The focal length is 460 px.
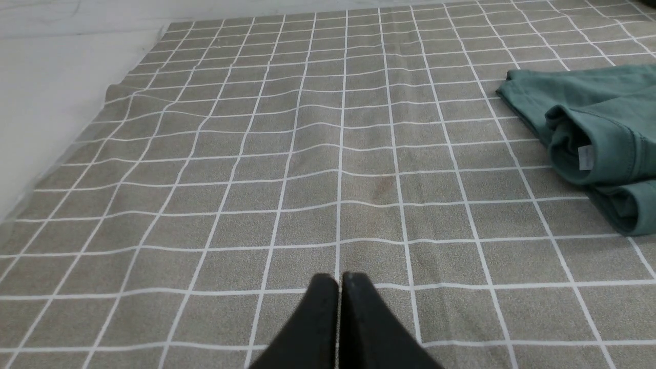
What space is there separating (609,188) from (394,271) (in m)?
0.16

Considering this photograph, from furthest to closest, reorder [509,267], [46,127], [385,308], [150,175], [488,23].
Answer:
[488,23] → [46,127] → [150,175] → [509,267] → [385,308]

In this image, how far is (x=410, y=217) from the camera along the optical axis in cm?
33.9

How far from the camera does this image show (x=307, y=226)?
1.119 ft

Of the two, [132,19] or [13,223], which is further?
[132,19]

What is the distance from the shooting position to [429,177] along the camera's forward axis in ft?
1.23

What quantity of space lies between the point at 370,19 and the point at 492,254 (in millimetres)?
471

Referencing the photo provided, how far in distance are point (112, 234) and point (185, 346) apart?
0.13 metres

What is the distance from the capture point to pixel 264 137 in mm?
445

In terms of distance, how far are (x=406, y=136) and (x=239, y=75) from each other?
9.55 inches

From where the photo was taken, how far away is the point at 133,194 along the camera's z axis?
0.39m

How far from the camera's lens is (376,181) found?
1.237 ft

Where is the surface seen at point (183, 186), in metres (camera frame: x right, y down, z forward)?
(-0.125, -0.003, 0.394)

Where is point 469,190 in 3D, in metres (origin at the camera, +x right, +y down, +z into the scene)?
(0.107, 0.000, 0.355)

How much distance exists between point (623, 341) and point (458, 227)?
0.382 ft

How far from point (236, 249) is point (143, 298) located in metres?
0.07

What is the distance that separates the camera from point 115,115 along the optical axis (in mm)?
504

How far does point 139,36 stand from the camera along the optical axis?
0.72 meters

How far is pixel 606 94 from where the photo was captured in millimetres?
427

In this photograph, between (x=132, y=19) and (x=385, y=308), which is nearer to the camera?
(x=385, y=308)

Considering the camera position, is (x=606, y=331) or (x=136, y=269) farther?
(x=136, y=269)

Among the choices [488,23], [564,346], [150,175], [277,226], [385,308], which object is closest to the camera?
[385,308]

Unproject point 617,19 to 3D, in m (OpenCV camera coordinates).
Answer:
(0.364, -0.216, 0.587)
